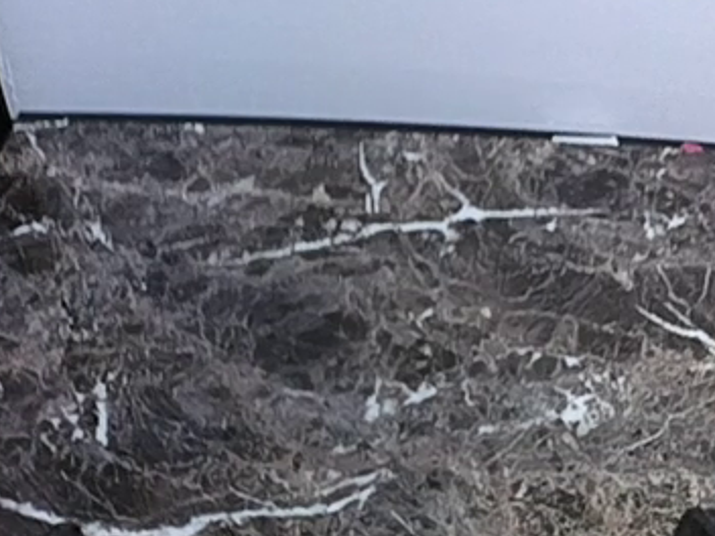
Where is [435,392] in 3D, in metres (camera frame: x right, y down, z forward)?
(0.044, 0.070, 0.387)

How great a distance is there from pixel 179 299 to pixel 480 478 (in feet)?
0.670

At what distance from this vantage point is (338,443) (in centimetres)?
36.3

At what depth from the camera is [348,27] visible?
1.599 feet

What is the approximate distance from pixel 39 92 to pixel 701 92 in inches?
21.97

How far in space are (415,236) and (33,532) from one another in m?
0.298

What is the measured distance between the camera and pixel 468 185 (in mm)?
499

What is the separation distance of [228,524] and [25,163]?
31.4 cm

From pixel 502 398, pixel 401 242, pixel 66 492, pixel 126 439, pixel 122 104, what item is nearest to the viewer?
pixel 66 492

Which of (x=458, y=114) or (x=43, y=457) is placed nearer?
(x=43, y=457)

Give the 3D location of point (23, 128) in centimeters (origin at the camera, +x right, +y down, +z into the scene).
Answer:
(-26.8, -10.6, 50.6)

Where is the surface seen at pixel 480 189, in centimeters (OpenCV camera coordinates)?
(8.9, -5.6, 49.8)

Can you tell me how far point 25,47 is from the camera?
19.07 inches

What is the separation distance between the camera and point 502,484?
13.89 inches

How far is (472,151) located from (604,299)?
160 millimetres

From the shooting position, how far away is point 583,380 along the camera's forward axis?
1.304 feet

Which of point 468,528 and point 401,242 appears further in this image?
point 401,242

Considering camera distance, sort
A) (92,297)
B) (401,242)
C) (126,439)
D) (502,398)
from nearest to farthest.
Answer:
(126,439) → (502,398) → (92,297) → (401,242)

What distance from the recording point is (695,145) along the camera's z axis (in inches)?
21.86

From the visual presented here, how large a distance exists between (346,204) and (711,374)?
0.270m

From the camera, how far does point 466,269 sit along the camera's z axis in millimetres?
449

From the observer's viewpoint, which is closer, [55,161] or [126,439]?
[126,439]

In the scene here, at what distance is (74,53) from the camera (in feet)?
1.616
